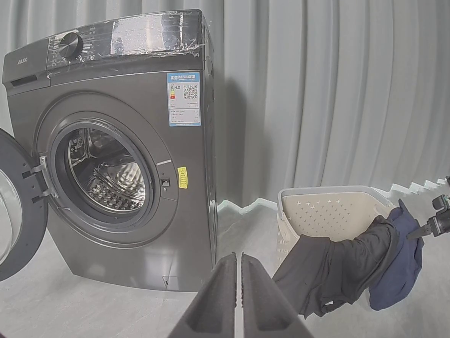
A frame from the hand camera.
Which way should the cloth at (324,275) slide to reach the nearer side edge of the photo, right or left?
right
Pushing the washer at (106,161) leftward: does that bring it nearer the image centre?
no
